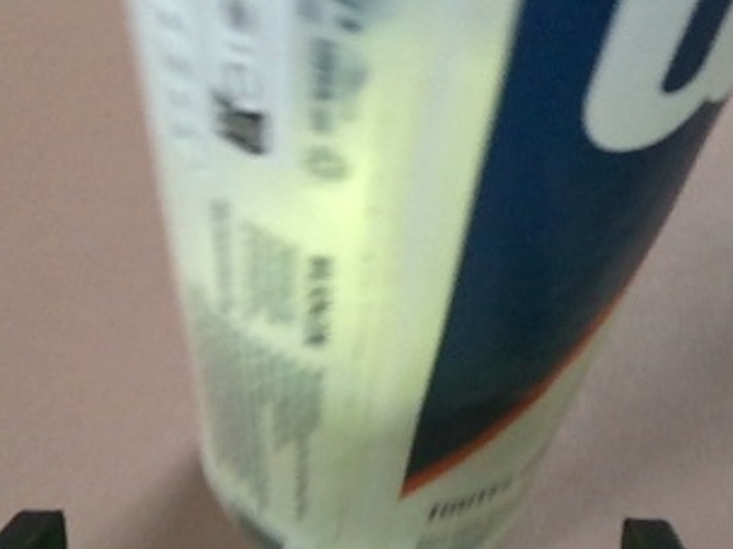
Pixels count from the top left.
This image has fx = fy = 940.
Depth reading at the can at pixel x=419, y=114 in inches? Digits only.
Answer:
3.5
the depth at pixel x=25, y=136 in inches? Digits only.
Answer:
11.5
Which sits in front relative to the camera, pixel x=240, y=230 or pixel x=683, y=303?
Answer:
pixel x=240, y=230
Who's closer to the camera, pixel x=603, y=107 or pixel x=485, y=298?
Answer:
pixel x=603, y=107
